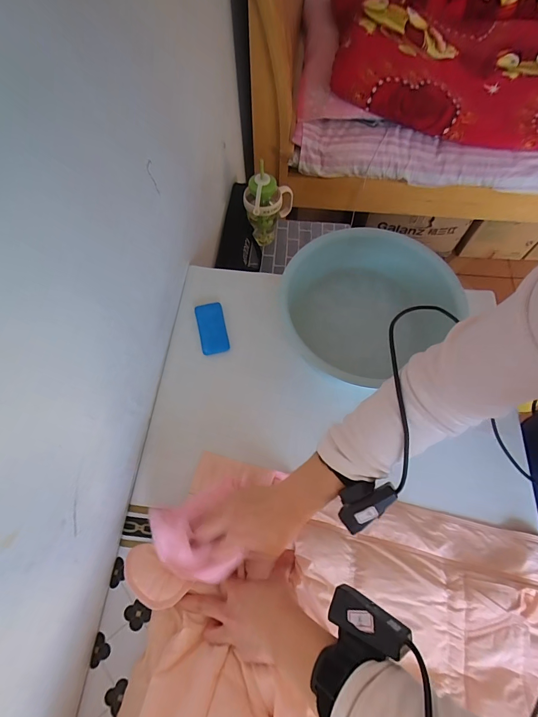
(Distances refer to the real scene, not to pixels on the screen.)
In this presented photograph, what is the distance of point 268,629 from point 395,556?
0.20 m

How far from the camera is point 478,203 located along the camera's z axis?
4.065 ft

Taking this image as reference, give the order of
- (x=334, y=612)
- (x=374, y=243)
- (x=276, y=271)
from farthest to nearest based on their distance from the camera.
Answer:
(x=276, y=271) > (x=374, y=243) > (x=334, y=612)

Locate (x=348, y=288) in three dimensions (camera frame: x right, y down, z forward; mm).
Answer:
(150, -132, 636)

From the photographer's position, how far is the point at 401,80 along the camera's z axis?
1069 millimetres

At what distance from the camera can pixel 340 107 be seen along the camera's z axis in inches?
42.86

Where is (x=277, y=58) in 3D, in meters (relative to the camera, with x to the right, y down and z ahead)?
(0.022, -0.750, 0.844)

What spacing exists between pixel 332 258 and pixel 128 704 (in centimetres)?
67.1

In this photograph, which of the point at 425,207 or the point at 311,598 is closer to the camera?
the point at 311,598

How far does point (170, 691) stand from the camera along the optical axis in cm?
37.3

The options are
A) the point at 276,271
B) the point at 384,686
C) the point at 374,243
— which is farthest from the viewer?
the point at 276,271

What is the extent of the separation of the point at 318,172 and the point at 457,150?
48.1cm

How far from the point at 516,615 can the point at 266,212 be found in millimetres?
910

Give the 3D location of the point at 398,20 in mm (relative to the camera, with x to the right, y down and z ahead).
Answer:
(397, -1034, 1033)

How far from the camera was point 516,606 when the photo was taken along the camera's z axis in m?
0.43

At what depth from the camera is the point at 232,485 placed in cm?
49.7

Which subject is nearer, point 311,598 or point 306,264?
point 311,598

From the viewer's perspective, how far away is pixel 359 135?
3.590 ft

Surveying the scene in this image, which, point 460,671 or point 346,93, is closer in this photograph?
point 460,671

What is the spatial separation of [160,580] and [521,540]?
1.613 feet

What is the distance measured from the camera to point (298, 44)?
102.4 centimetres

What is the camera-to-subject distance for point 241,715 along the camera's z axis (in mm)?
357

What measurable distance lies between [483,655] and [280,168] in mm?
1244
